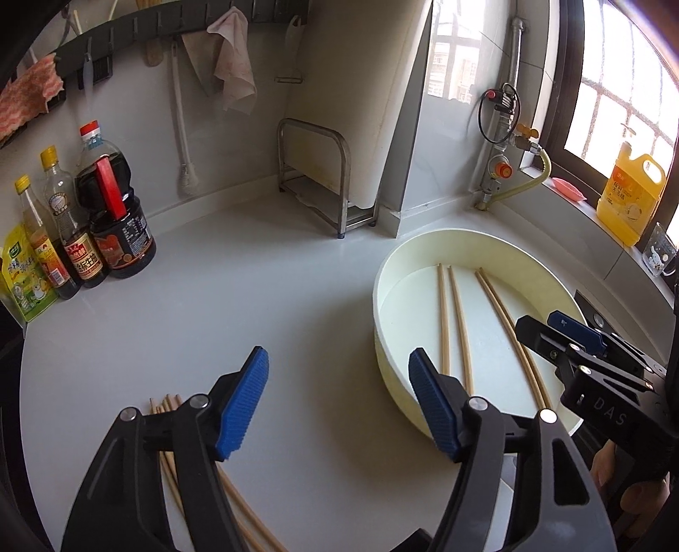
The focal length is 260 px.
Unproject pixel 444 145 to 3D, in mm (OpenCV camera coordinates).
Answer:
(180, -238, 370)

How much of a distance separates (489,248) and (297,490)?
0.374 metres

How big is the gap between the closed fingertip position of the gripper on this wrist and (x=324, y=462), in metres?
0.139

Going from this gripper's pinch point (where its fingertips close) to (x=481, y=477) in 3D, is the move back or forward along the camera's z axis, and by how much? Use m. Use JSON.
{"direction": "back", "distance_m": 0.088}

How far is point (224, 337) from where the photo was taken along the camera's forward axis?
0.907ft

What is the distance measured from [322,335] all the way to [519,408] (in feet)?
0.781

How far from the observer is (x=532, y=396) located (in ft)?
0.686

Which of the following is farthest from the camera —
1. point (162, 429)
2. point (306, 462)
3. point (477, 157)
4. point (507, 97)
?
point (477, 157)

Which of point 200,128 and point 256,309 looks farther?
point 200,128

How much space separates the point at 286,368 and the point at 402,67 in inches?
14.72

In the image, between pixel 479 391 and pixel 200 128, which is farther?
pixel 200 128

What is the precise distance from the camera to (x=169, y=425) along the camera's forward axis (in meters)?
0.064

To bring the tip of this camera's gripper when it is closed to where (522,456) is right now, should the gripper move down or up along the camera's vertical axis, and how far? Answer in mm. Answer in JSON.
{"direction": "down", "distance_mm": 23}

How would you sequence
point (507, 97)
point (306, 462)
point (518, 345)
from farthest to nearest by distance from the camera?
point (507, 97), point (518, 345), point (306, 462)

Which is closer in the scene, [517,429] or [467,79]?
[517,429]

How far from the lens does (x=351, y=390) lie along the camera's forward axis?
0.806ft

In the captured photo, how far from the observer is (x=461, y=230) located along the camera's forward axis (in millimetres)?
317

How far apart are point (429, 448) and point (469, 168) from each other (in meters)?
0.522

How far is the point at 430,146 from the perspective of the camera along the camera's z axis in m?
0.352

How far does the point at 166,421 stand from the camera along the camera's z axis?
0.065 m

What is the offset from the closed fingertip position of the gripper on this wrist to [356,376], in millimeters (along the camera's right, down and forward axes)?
(18, 60, 127)

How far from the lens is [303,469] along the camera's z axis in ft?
0.613

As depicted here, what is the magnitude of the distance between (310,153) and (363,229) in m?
0.161

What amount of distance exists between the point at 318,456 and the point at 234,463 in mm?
79

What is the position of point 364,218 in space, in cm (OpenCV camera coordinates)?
(4.4, -11.3, 43.1)

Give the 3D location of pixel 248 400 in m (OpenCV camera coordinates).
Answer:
(-0.034, 0.043, 0.086)

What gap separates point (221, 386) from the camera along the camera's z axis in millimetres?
82
